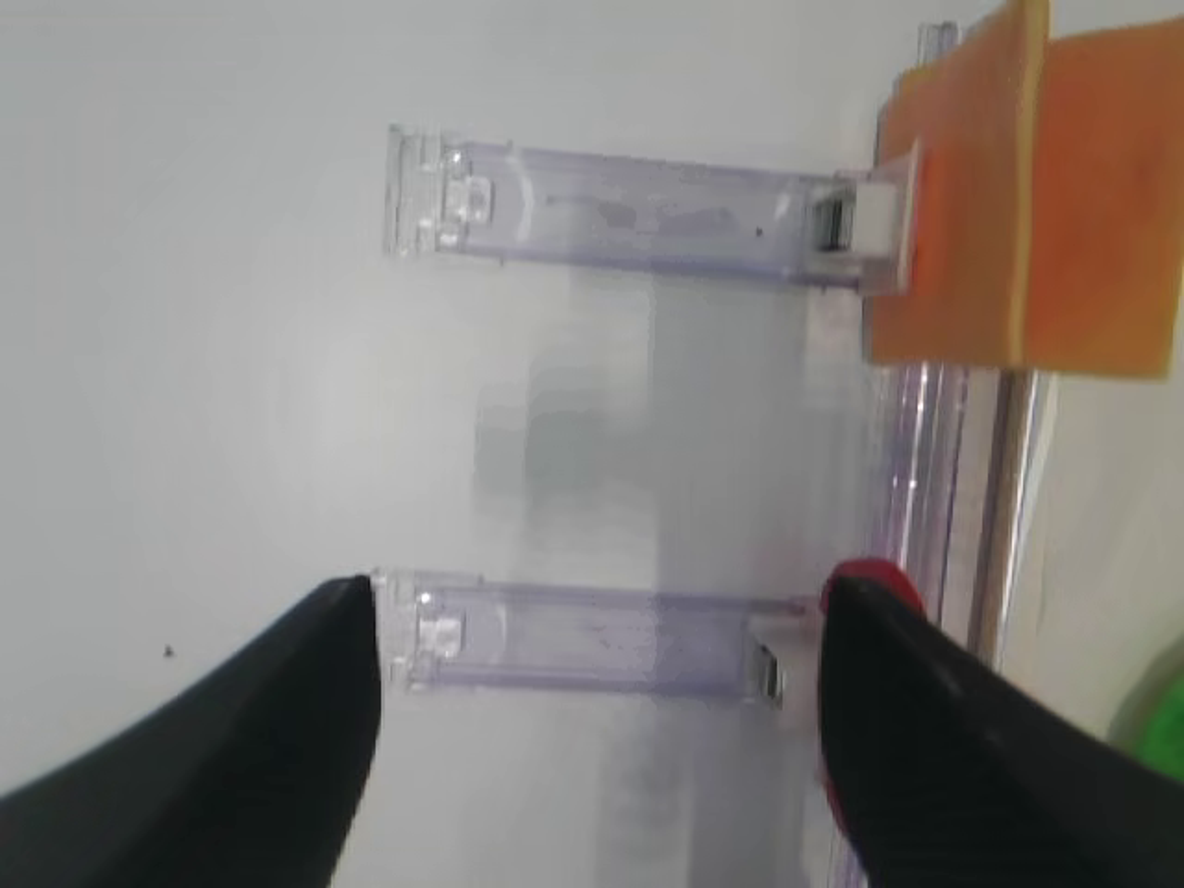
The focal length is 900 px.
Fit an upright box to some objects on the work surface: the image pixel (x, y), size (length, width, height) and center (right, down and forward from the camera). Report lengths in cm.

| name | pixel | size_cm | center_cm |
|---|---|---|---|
| clear plastic rail | [446, 195] | [15.1, 3.9, 4.4] | [1.2, -7.2, 26.8] |

